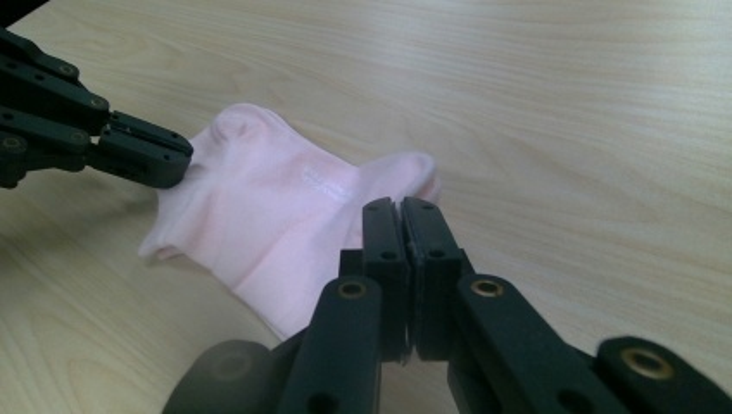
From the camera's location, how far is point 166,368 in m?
0.152

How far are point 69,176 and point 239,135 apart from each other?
0.401 ft

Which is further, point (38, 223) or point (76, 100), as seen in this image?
point (38, 223)

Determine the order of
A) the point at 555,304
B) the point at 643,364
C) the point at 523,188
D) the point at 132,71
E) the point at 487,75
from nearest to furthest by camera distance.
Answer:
1. the point at 643,364
2. the point at 555,304
3. the point at 523,188
4. the point at 487,75
5. the point at 132,71

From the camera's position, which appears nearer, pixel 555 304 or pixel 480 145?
pixel 555 304

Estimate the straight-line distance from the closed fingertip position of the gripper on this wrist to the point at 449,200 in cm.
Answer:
6.5

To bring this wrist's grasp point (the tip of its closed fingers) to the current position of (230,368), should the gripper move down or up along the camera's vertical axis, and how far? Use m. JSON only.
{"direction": "down", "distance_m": 0.017}

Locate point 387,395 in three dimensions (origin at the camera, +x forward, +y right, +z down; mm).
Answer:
(131, 8, 66)

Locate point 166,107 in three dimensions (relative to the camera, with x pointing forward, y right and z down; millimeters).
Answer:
(258, -138, -68)

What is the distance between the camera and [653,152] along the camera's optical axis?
16.3 centimetres

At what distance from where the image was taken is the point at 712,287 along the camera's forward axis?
0.130 m

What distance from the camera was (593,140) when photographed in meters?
0.173

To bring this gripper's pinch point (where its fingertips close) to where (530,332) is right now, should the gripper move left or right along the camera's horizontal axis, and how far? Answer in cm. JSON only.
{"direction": "right", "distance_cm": 1.6}

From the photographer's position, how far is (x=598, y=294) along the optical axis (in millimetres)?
135

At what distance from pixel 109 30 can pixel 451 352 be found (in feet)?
1.387

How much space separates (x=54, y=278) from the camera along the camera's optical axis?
0.630ft

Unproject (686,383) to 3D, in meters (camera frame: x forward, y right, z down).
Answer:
(0.049, 0.042, 0.023)

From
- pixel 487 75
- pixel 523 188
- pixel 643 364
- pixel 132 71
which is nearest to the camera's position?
pixel 643 364

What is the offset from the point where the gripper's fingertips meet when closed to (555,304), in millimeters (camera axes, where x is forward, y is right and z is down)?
(24, 60, 29)

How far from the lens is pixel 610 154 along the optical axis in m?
0.167

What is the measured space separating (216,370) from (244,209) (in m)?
0.136

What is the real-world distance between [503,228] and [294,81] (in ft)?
0.536

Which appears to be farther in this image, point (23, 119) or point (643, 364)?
point (23, 119)

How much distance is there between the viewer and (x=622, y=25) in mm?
213

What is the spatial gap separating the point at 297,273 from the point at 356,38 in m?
0.175

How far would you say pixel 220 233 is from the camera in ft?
0.587

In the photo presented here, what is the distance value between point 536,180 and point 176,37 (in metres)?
0.306
